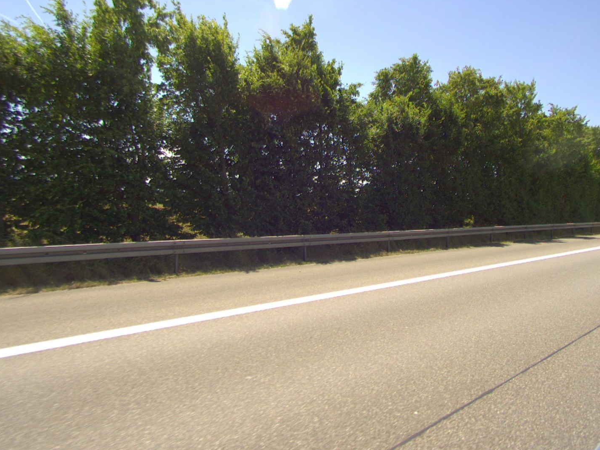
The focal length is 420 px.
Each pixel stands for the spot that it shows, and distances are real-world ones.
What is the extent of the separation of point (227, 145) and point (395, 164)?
8.29m

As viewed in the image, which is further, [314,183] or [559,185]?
[559,185]

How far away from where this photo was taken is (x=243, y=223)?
14.1 m

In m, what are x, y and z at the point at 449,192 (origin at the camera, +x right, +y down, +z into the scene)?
(7.81, -1.63, 21.89)

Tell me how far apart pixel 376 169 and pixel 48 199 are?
40.3ft

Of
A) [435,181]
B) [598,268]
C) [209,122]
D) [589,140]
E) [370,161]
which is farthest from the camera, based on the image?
[589,140]

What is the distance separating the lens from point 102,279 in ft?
31.4

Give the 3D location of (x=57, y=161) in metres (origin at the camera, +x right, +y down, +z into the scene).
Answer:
(-6.18, -1.56, 10.59)

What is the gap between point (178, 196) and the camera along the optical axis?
13568 mm

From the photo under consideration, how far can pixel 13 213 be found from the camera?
10.4 meters

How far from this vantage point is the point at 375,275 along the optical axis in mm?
9429

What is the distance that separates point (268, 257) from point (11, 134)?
791 cm

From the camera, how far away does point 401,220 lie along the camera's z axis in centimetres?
1934

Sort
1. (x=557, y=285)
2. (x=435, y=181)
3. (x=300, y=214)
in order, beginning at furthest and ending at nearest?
(x=435, y=181) > (x=300, y=214) > (x=557, y=285)

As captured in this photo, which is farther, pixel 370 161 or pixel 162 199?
pixel 370 161

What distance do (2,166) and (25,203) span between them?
1005 mm

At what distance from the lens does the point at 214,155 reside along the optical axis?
48.7ft

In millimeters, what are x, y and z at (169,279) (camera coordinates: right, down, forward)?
(-2747, 1097, 8834)

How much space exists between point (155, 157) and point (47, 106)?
2.90 metres

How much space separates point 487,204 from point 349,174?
11.2 metres

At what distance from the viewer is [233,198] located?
13607mm

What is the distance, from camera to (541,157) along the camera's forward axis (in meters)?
29.3

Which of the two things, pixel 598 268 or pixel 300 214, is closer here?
pixel 598 268
